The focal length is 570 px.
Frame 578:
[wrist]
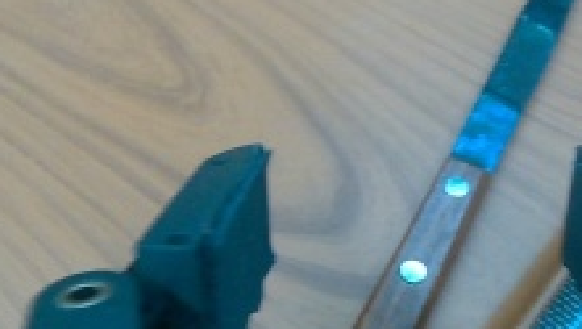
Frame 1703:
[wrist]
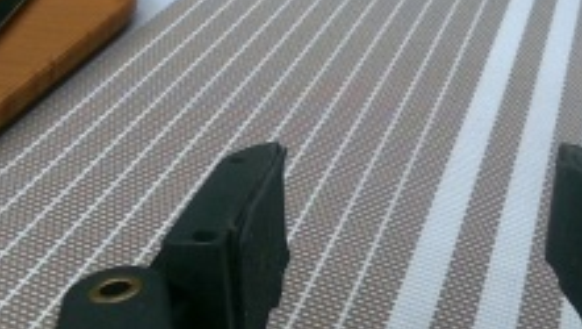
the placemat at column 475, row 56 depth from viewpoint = 246mm
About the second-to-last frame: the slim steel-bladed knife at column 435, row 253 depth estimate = 138mm
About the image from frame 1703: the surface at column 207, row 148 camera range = 211mm
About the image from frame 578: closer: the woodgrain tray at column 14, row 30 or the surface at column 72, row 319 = the surface at column 72, row 319
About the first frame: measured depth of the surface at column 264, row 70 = 195mm
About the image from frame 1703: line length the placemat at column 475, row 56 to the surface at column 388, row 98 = 51mm
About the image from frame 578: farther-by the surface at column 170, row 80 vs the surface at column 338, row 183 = 32mm
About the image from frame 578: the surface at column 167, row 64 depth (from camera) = 202mm
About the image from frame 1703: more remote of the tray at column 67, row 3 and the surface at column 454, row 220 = the tray at column 67, row 3
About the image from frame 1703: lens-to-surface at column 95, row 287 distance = 72mm
